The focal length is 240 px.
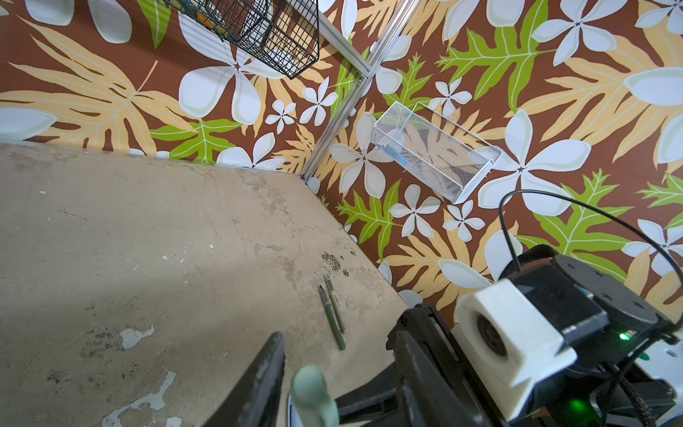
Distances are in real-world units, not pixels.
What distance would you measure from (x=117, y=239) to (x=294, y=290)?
273 mm

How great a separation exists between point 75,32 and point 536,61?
83.8 centimetres

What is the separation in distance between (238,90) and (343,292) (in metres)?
0.49

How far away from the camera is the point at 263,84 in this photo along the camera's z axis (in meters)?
0.57

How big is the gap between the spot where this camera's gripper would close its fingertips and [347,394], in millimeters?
64

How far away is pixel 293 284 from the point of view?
46.1 centimetres

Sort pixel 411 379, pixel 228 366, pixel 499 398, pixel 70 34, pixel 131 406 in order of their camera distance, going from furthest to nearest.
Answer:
pixel 70 34, pixel 228 366, pixel 131 406, pixel 499 398, pixel 411 379

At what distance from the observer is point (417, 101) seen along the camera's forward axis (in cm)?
68.4

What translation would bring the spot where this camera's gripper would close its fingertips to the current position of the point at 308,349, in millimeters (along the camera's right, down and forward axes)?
(-49, 155, 287)

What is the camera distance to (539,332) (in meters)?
0.10

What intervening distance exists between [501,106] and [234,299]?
2.251 feet

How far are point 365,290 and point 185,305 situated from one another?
0.38 m

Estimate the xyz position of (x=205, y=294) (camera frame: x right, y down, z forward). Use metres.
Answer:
(-0.194, 0.113, 0.347)

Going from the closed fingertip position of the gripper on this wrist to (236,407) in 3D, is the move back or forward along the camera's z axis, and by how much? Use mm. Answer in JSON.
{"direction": "back", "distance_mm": 34}

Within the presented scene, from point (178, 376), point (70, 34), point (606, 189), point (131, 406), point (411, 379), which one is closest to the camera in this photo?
point (411, 379)

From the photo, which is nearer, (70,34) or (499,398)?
(499,398)

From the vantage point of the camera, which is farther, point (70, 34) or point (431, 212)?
point (431, 212)

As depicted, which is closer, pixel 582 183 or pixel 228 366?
pixel 228 366

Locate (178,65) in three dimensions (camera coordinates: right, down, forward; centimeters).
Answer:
(-29.6, -24.9, 43.8)

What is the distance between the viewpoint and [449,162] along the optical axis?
63.9 cm

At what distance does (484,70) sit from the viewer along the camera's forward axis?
1.935ft

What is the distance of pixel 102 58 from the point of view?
1.210ft

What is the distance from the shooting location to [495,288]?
11.1 cm

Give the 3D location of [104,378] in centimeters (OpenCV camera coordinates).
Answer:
(-22.7, 15.1, 23.0)

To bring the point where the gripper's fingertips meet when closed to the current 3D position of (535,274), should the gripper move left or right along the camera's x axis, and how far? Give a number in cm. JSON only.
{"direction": "right", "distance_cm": 9.4}

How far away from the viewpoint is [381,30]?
0.69 m

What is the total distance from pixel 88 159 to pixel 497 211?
2.700 feet
